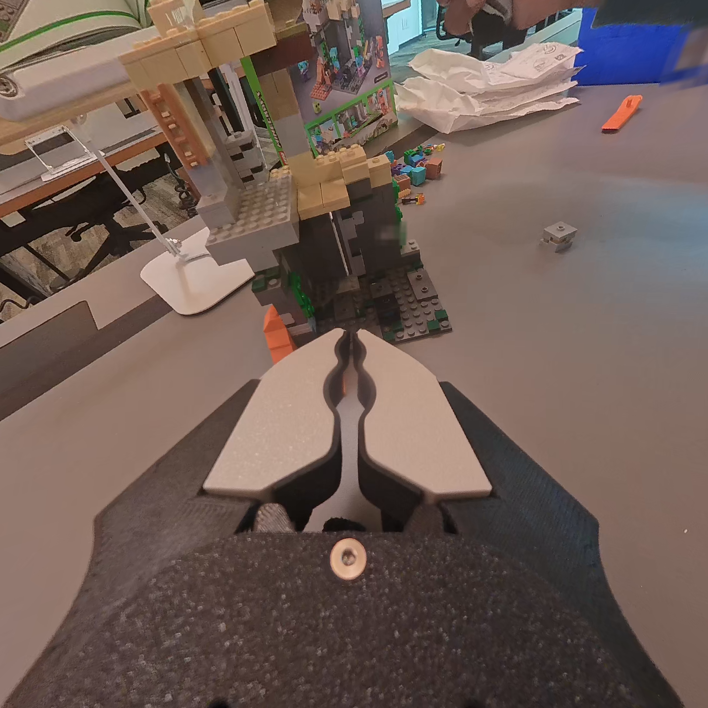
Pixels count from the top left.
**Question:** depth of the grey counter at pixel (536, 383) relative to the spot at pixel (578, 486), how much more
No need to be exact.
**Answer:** Around 35 mm

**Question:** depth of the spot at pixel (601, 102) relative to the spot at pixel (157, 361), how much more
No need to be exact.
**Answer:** Around 120 mm

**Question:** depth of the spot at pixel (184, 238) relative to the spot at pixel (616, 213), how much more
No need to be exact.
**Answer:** Around 163 mm

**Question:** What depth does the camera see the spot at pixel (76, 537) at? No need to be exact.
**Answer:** Around 175 mm

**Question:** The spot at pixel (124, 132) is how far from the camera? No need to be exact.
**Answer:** Around 1336 mm

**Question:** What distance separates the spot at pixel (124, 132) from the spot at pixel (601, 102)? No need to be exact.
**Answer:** Around 1786 mm

